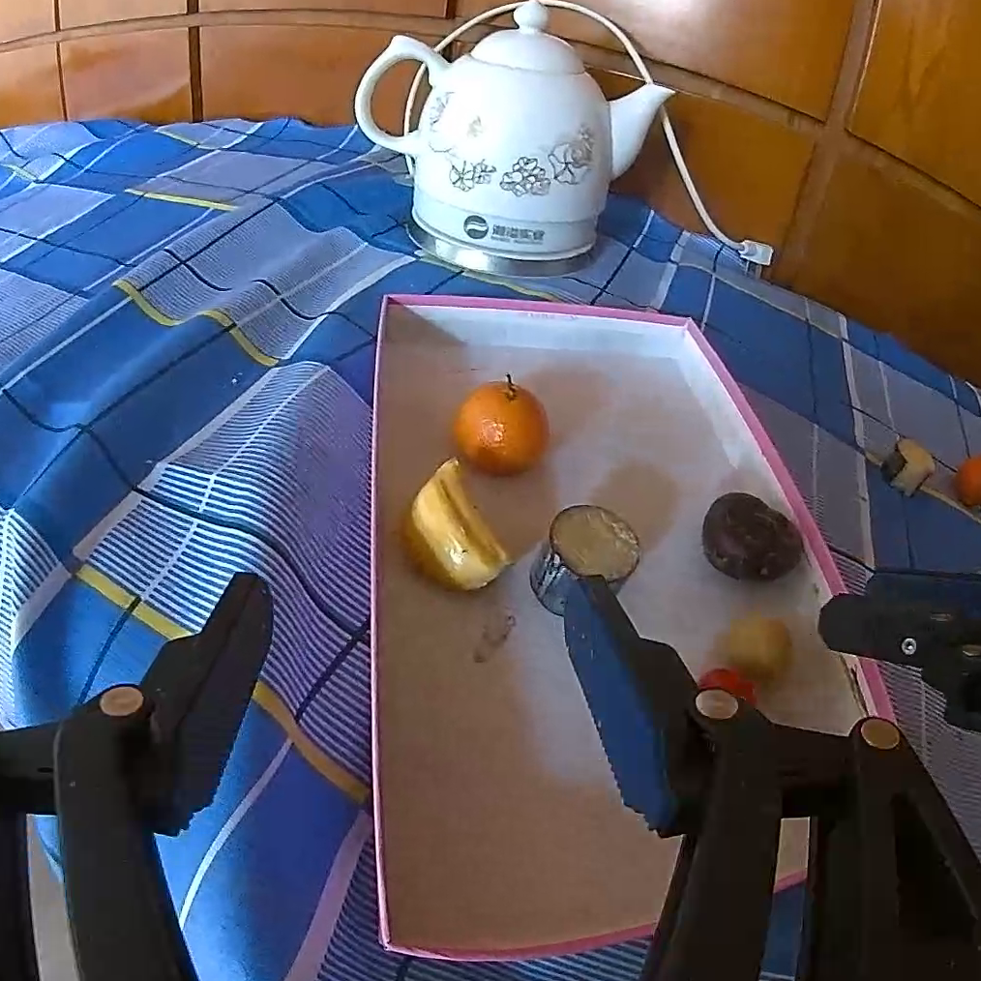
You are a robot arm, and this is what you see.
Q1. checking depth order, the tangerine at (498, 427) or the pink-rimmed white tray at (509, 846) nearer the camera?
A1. pink-rimmed white tray

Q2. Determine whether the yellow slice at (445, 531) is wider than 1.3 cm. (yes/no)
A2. yes

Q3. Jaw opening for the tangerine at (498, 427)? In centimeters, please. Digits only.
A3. 4.0

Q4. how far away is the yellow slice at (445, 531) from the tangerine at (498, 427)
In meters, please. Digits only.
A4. 0.058

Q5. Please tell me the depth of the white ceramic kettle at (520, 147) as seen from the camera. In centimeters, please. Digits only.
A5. 35.3

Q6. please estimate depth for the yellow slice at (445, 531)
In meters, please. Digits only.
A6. 0.206

